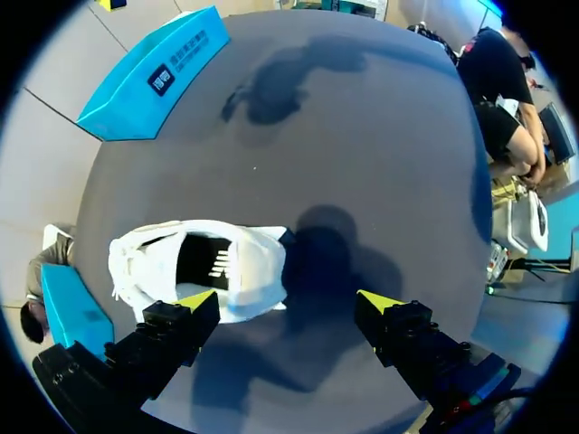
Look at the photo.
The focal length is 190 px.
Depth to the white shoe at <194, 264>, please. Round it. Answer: 7 inches
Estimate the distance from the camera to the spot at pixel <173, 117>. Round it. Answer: 11 inches
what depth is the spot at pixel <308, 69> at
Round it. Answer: 11 inches
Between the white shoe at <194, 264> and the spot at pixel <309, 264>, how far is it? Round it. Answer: 5 inches
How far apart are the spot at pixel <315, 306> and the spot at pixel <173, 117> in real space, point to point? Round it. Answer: 16 inches
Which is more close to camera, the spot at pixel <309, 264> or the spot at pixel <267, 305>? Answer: the spot at pixel <267, 305>
